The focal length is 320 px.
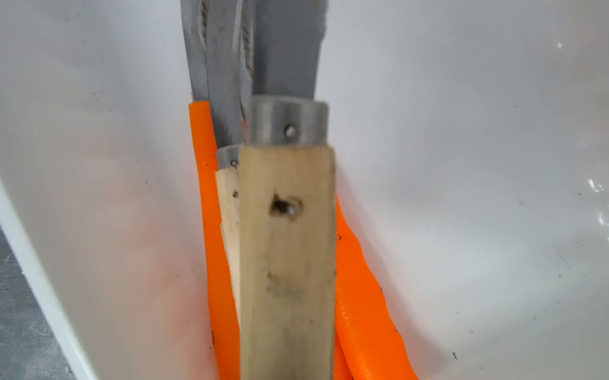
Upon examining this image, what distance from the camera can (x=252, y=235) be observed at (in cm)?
6.3

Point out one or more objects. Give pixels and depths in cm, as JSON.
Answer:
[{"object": "white tub", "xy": [532, 183], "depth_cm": 17.2}]

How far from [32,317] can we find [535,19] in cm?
30.0

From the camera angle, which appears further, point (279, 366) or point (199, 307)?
point (199, 307)

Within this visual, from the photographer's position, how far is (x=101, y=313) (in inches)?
4.35

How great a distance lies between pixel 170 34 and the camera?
0.162m

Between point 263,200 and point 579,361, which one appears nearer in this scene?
point 263,200

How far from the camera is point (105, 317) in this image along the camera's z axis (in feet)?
0.366

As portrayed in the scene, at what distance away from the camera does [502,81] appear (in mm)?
169

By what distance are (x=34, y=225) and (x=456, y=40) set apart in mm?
192

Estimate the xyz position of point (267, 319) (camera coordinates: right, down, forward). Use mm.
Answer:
(-8, 25, 64)

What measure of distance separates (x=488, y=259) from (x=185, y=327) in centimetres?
15.8

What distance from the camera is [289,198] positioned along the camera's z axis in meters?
0.062

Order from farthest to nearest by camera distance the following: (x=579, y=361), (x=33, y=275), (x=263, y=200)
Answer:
1. (x=579, y=361)
2. (x=33, y=275)
3. (x=263, y=200)

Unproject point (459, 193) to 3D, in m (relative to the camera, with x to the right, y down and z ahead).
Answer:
(0.078, 0.003, 0.171)

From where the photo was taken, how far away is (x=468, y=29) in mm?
169

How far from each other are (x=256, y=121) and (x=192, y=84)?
108 mm

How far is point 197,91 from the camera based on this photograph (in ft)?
0.508
